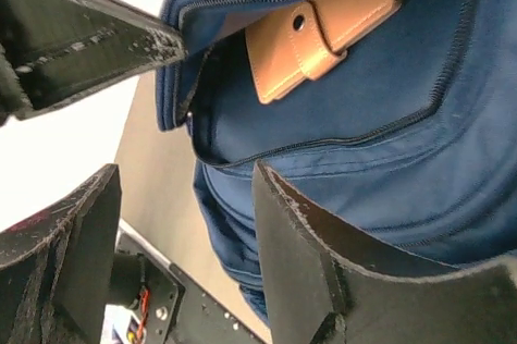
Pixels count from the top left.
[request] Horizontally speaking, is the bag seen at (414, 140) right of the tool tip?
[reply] yep
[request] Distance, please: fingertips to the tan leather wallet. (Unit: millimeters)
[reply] 139
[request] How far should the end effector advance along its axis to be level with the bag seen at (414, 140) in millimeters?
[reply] 39
